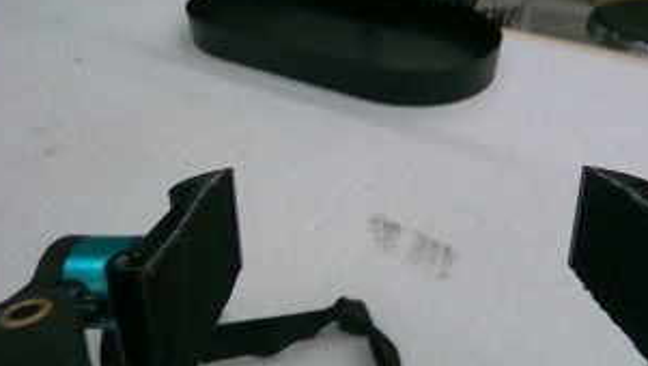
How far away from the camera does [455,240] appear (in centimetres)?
24.0

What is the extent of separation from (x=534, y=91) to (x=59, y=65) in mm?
396

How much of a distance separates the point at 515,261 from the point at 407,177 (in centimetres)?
8.2

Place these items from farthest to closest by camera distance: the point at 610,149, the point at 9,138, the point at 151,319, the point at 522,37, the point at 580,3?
the point at 580,3
the point at 522,37
the point at 9,138
the point at 610,149
the point at 151,319

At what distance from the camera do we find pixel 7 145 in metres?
0.32

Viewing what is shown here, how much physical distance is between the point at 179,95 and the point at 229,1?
17.3 centimetres

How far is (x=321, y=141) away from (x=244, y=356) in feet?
0.52

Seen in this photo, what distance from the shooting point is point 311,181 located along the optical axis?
0.921 feet

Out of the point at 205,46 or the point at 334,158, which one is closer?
the point at 334,158

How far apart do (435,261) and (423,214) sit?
0.03 m

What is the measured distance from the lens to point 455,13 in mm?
425

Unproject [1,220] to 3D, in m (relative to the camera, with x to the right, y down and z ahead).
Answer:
(-0.175, 0.020, 0.267)

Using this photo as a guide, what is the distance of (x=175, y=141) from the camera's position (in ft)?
1.05

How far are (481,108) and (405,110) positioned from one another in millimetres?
56

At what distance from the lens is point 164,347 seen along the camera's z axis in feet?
0.24

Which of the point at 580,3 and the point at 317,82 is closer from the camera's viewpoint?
the point at 317,82

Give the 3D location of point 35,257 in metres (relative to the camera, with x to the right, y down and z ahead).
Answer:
(-0.144, 0.037, 0.245)

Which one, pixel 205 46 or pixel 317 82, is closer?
pixel 317 82

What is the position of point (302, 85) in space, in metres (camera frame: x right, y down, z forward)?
(-0.017, -0.078, 0.373)

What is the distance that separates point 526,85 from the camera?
362 millimetres

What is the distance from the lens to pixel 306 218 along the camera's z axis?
257 mm

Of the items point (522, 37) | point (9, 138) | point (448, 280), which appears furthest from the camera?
point (522, 37)

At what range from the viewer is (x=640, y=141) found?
0.30 m
